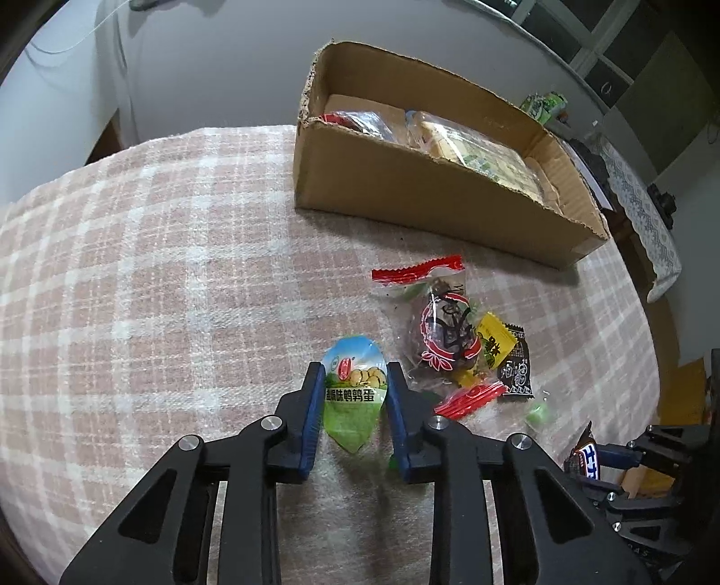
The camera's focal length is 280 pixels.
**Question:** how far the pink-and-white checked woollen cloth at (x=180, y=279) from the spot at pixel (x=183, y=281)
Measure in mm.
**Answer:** 2 millimetres or so.

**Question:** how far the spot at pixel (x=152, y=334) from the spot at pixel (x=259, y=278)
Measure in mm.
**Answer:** 64 millimetres or so.

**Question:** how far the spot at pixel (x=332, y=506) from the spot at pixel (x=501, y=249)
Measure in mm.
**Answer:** 200 millimetres or so.

